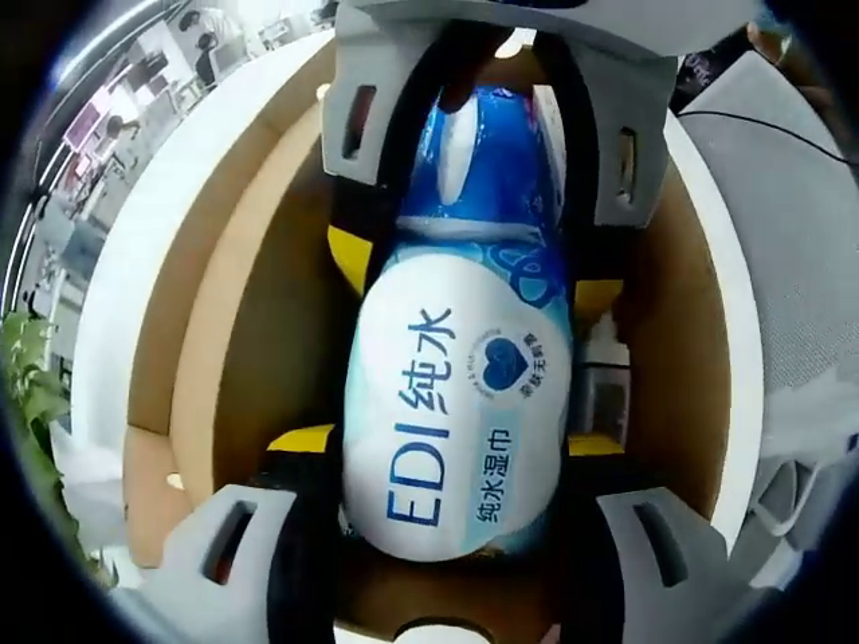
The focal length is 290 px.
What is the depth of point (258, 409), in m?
0.09
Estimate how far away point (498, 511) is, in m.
0.07
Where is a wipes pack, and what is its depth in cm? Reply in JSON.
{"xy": [461, 362], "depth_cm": 8.6}
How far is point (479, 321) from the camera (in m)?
0.09
